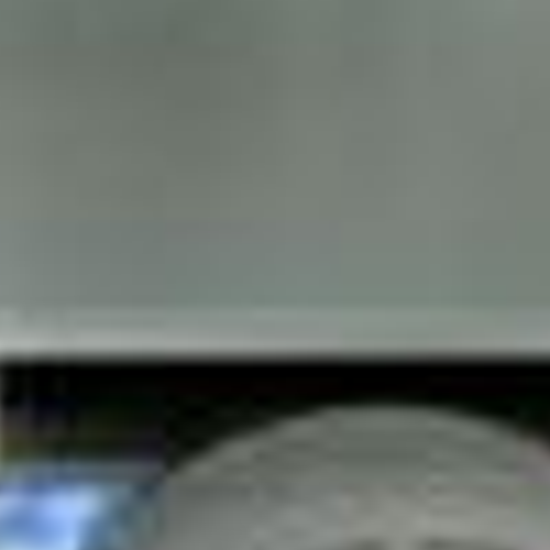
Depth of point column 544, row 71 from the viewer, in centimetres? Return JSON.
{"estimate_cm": 22.7}
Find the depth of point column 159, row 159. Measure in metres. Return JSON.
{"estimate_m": 0.227}
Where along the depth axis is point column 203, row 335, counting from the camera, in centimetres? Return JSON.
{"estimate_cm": 23.9}
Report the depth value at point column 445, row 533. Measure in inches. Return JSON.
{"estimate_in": 13.4}
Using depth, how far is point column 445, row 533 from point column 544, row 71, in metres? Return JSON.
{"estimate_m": 0.140}
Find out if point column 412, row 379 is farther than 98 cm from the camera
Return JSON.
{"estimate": false}
